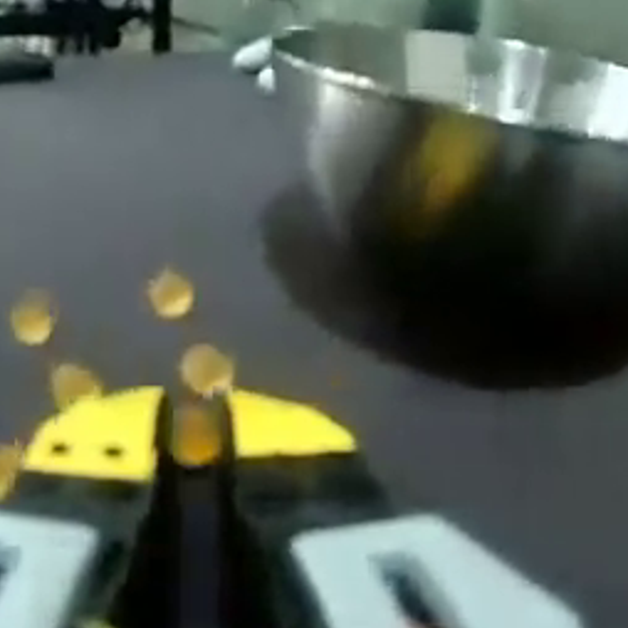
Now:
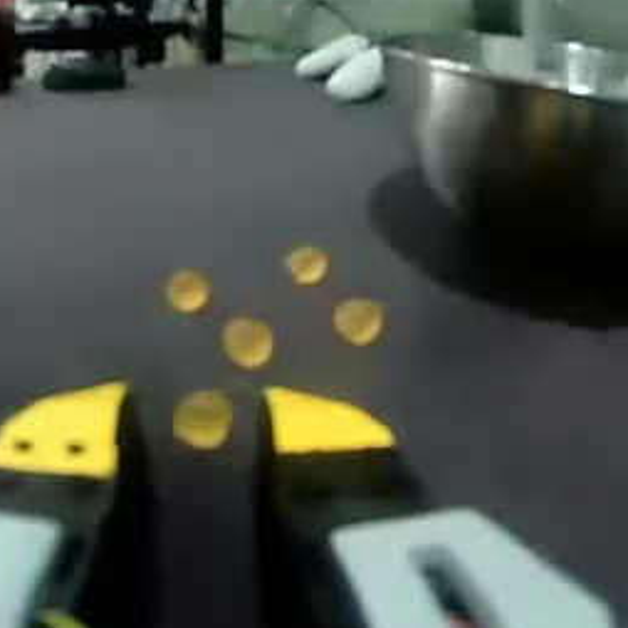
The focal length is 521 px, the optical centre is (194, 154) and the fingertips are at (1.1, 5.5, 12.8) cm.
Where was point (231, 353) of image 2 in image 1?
[58, 399]
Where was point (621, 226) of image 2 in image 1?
[550, 275]
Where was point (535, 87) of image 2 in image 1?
[446, 108]
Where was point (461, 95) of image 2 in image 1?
[354, 113]
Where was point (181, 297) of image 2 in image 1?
[24, 328]
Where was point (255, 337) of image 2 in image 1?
[83, 384]
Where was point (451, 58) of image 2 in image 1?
[351, 68]
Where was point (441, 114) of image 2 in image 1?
[332, 134]
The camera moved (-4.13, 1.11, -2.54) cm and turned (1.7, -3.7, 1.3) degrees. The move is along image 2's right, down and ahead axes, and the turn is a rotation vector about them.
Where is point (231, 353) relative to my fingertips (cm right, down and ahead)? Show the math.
Match in image 1: (58, 399)
Lens distortion: too large to triangulate
Estimated depth ≈ 16.0 cm
Right of the camera ≈ 1.2 cm
Down from the camera ≈ 6.5 cm
Offset = (right, down, depth) − fingertips = (1.2, 6.5, 16.0) − (1.1, 5.5, 12.8) = (0.1, 1.0, 3.2) cm
Would closing now pinch that exact spot? no
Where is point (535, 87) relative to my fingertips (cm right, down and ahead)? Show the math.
Match in image 1: (446, 108)
Lens distortion: too large to triangulate
Estimated depth ≈ 13.5 cm
Right of the camera ≈ 10.5 cm
Down from the camera ≈ -2.1 cm
Offset = (right, down, depth) − fingertips = (10.5, -2.1, 13.5) − (1.1, 5.5, 12.8) = (9.4, -7.6, 0.7) cm
Would closing now pinch that exact spot? no
